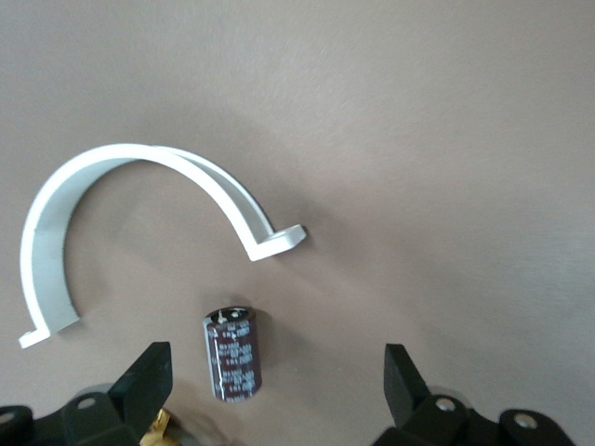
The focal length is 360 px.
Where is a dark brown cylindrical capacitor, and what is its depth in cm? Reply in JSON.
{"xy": [230, 327], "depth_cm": 19.8}
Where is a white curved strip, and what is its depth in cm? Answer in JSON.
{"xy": [52, 311], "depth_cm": 23.2}
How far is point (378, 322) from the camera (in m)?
0.206
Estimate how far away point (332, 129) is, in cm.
19.2
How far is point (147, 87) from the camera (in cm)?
20.9
